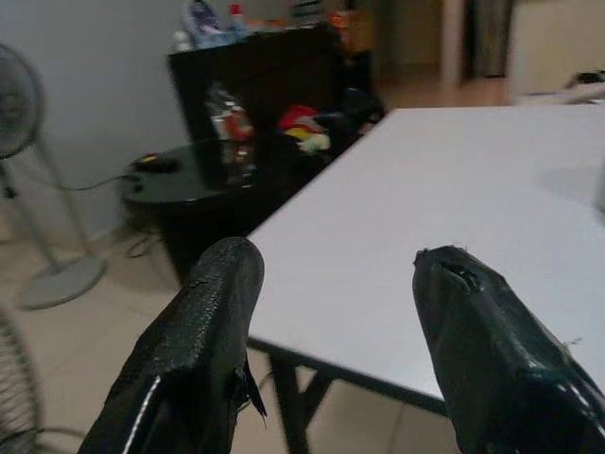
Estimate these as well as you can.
[INFO] deeper object, the point at column 441, row 251 vs the point at column 332, row 371: The point at column 332, row 371
[INFO] the point at column 329, row 318 depth (from camera): 324 mm
[INFO] the point at column 470, row 278/the point at column 311, row 185 closer to camera: The point at column 470, row 278
[INFO] true distance the point at column 329, row 318 to the point at column 441, row 251: 247 mm
[INFO] the point at column 456, row 113 distance from lens: 801 mm
[INFO] range to the point at column 477, row 337: 68 mm
